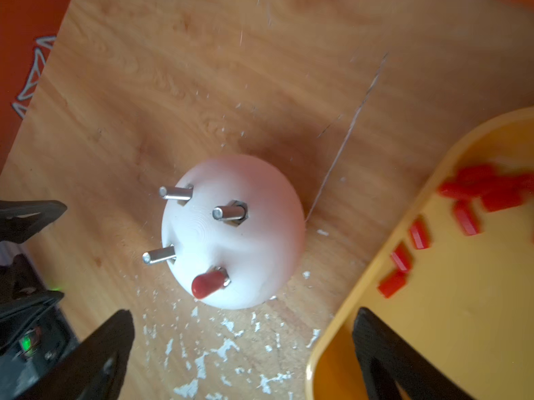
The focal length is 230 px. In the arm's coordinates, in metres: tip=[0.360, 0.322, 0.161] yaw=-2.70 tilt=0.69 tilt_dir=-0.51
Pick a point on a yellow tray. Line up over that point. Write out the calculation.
Yellow tray: pixel (485, 292)
Going straight down, the gripper lands at: (288, 277)
Error right in the picture ≈ 0.133 m
Error up in the picture ≈ -0.016 m
Picture right, in the arm's axes = (cos(yaw), sin(yaw)) = (cos(-2.70), sin(-2.70)) = (-0.904, -0.427)
Picture up, in the arm's axes = (-sin(yaw), cos(yaw)) = (0.427, -0.904)
Move = error right × picture right + error up × picture up = 0.133 × (-0.904, -0.427) + (-0.016) × (0.427, -0.904) = (-0.127, -0.042) m
Goal = tip + move = (0.360, 0.322) + (-0.127, -0.042) = (0.233, 0.280) m
Distance to move = √((-0.127)² + (-0.042)²) = 0.134 m
Lined up before the move (within 0.02 m)? 0.134 ≥ 0.02, so no
